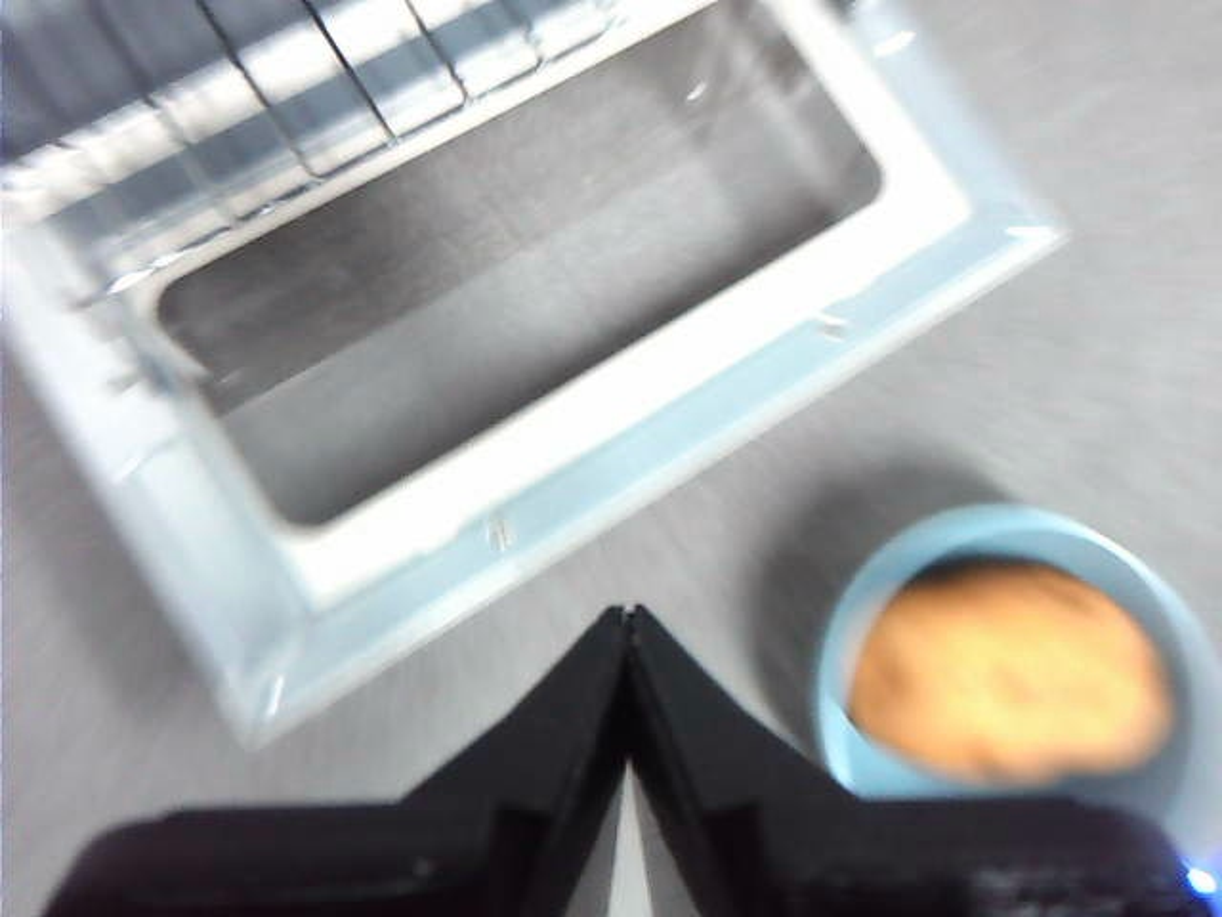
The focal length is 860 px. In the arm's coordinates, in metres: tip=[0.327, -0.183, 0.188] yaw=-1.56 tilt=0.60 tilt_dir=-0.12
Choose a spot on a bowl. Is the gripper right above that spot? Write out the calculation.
Bowl: pixel (841, 652)
Spot straight below the gripper: (584, 669)
Gap right in the picture ≈ 0.080 m
Gap up in the picture ≈ 0.004 m
Picture right, in the arm's axes = (cos(yaw), sin(yaw)) = (cos(-1.56), sin(-1.56)) = (0.011, -1.000)
Picture up, in the arm's axes = (-sin(yaw), cos(yaw)) = (1.000, 0.011)
Move = gap right × picture right + gap up × picture up = 0.080 × (0.011, -1.000) + 0.004 × (1.000, 0.011) = (0.005, -0.080) m
Goal = tip + move = (0.327, -0.183) + (0.005, -0.080) = (0.332, -0.263) m
Length of the move = √(0.005² + (-0.080)²) = 0.080 m
Lined up (within 0.02 m)? 0.080 ≥ 0.02, so no
